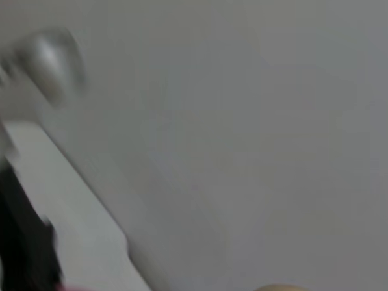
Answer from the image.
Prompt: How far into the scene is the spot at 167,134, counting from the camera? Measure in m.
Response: ~0.637 m

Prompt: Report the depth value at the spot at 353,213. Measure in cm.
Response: ~45.7 cm

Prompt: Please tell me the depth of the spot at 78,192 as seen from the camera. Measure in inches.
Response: ~30.4 in

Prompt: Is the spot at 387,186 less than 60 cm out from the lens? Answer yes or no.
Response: yes

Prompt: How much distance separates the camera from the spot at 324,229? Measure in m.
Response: ~0.485 m

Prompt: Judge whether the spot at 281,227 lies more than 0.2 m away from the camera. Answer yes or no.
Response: yes

